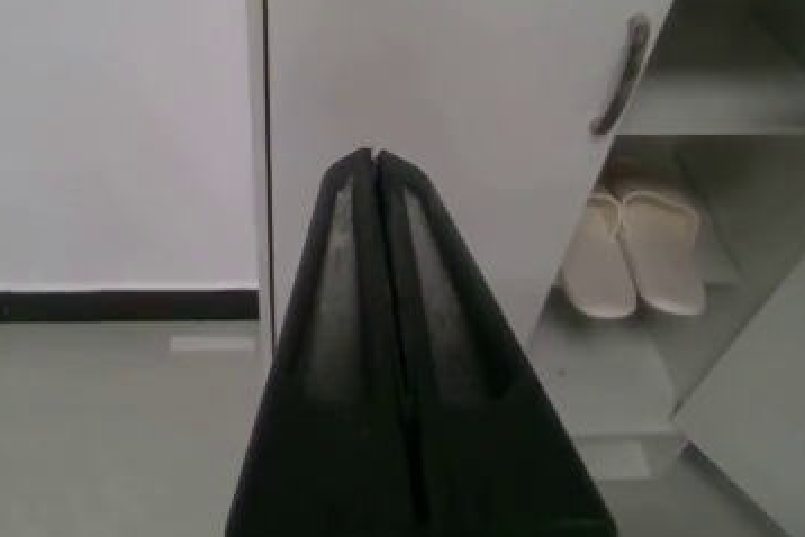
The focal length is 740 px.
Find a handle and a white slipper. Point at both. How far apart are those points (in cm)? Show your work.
Handle: at (639, 28), depth ≈ 50.7 cm
White slipper: at (659, 228), depth ≈ 89.7 cm
Difference across the image ≈ 24.9 cm
Depth difference = 89.7 - 50.7 = 39.0 cm
Straight-line distance = sqrt(difference across the image^2 + depth difference^2) = sqrt(24.9^2 + 39.0^2) = 46.3 cm
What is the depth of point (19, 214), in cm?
108.9
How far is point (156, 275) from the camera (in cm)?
119.9
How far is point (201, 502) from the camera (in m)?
1.079
